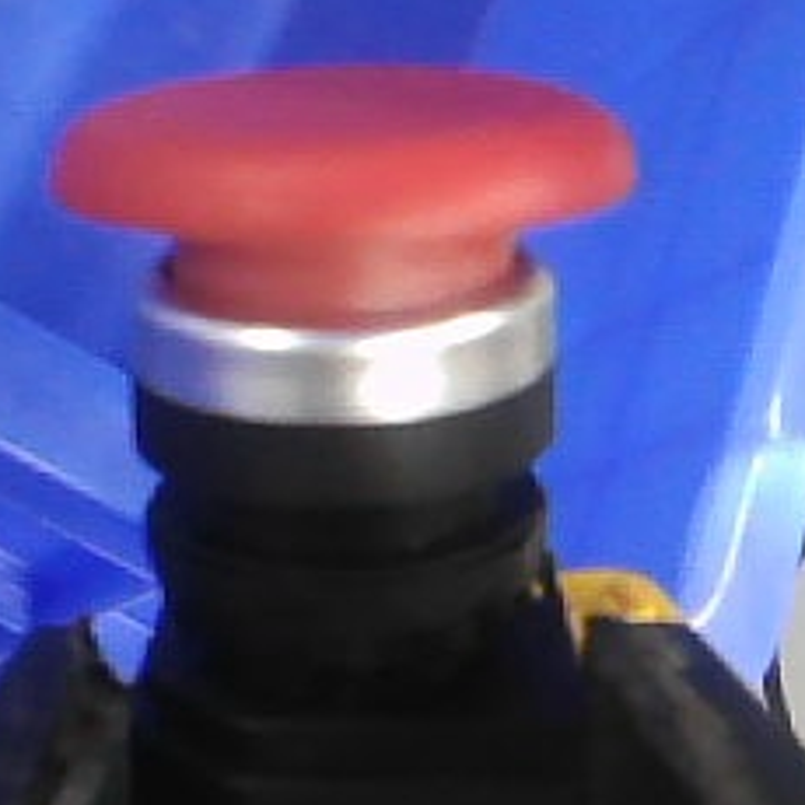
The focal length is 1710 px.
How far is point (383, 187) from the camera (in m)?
0.098
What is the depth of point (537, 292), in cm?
11.0
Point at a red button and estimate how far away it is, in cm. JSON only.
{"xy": [334, 201], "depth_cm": 9.7}
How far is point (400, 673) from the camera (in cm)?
11.2
